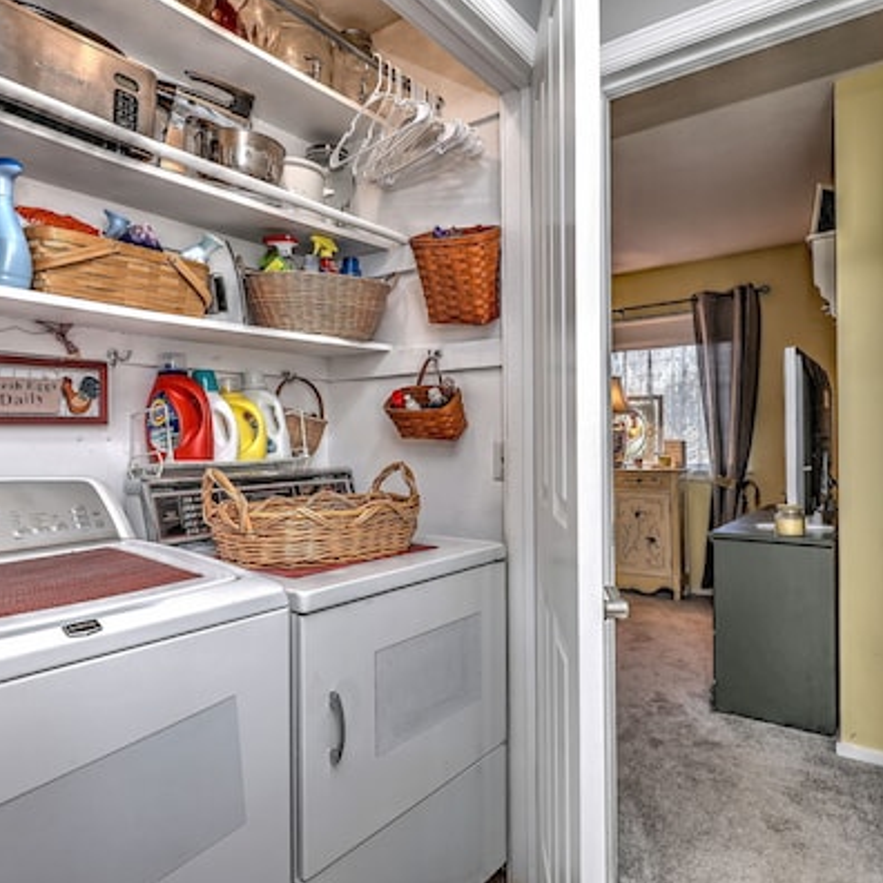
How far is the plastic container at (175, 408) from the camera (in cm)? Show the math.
Endpoints: (179, 367), (179, 461)
Real size ≈ 23.8 cm
Size in the image = 461 - 367 = 94 px
Focal length ≈ 660 px
Depth = focal length * real size / size in the image = 660 * 23.8 / 94 = 167.1 cm
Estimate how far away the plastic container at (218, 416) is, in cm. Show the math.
Endpoints: (205, 369), (229, 462)
Real size ≈ 24.9 cm
Size in the image = sqrt((229 - 205)^2 + (462 - 369)^2) = 96 px
Depth = focal length * real size / size in the image = 660 * 24.9 / 96 = 171.2 cm
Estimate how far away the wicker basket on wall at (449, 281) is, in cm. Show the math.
Endpoints: (455, 227), (455, 325)
Real size ≈ 25.7 cm
Size in the image = 325 - 227 = 98 px
Depth = focal length * real size / size in the image = 660 * 25.7 / 98 = 173.1 cm
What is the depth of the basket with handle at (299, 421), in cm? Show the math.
Endpoints: (288, 371), (312, 456)
Real size ≈ 26.9 cm
Size in the image = sqrt((312 - 288)^2 + (456 - 371)^2) = 88 px
Depth = focal length * real size / size in the image = 660 * 26.9 / 88 = 201.8 cm
